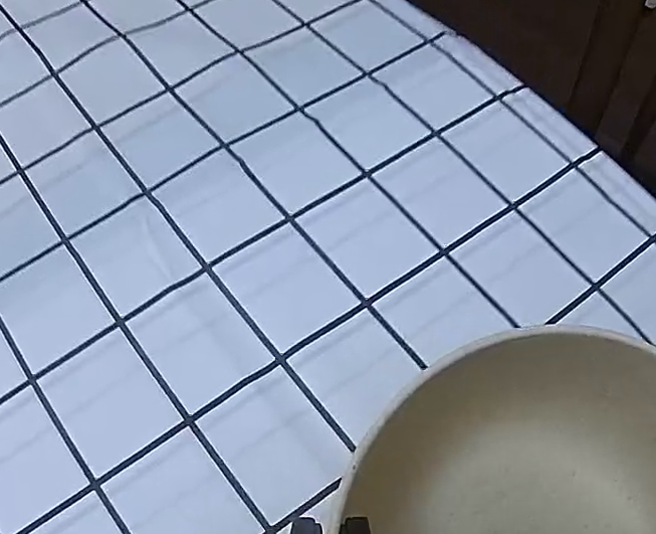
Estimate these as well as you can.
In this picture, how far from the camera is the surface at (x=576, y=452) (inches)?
7.2in.
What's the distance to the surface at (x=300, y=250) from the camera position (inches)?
11.1in.
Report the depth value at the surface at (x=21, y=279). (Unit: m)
0.273m.
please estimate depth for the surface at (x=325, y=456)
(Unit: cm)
23.8cm.
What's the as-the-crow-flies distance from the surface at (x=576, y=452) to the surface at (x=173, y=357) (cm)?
14.0cm.
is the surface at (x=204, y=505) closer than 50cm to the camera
Yes.
